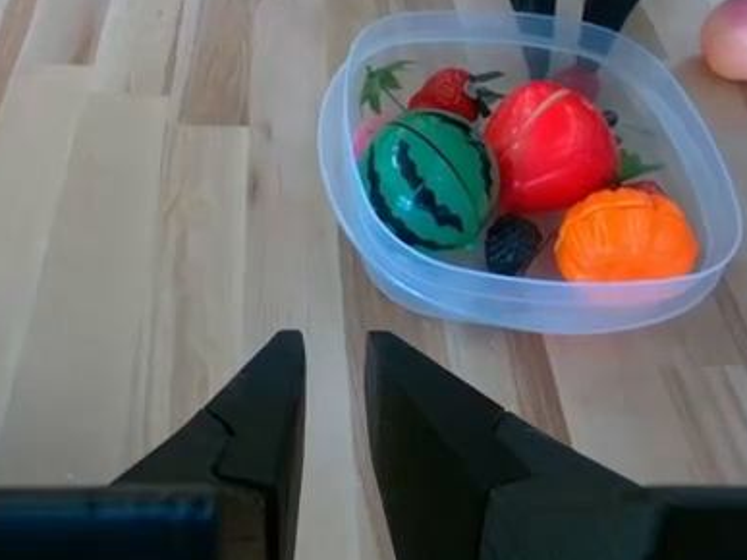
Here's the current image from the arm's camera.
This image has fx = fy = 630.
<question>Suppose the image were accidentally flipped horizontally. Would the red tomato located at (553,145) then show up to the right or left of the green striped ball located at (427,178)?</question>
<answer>left</answer>
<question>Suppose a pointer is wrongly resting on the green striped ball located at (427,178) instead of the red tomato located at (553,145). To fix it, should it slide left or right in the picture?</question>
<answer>right</answer>
